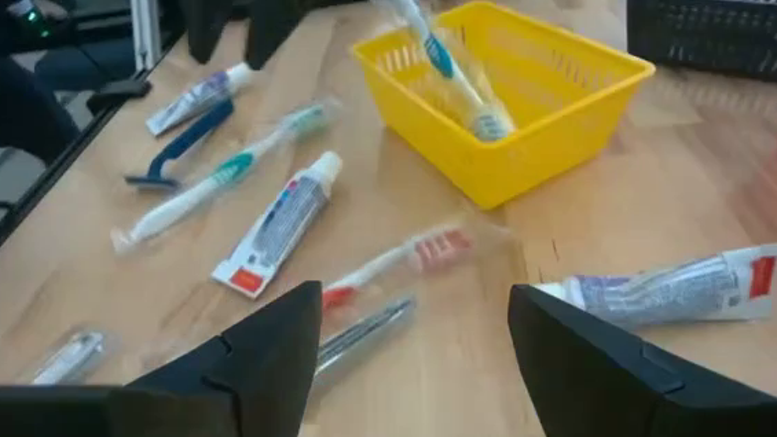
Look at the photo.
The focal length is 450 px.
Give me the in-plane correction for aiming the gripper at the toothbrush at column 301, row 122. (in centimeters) Left: 7.1 cm; up: 0.8 cm.
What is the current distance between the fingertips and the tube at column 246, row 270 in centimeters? Approximately 16.4 cm.
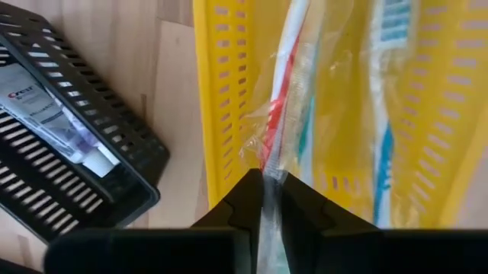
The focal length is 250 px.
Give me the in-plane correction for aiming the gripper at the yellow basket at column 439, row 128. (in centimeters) Right: 7.8 cm; up: 2.2 cm.
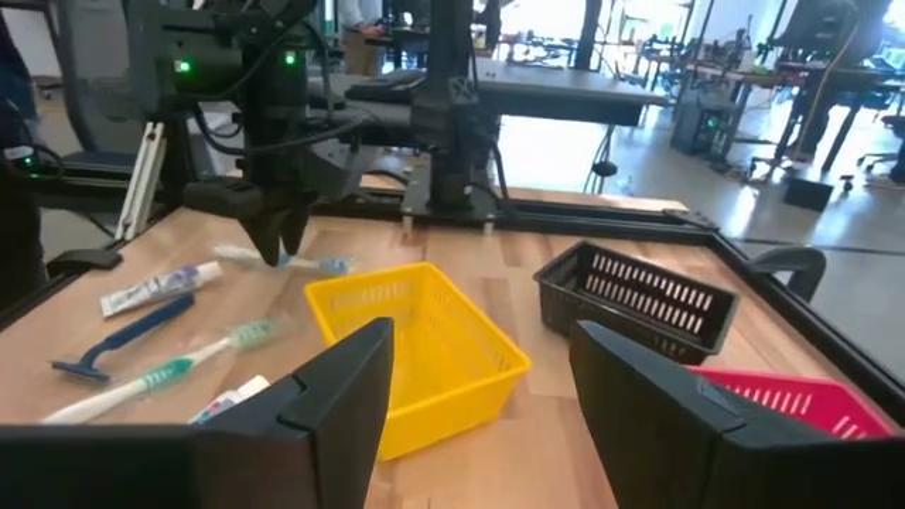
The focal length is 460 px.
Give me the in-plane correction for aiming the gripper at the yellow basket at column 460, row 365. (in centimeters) Left: 0.2 cm; down: 15.4 cm.
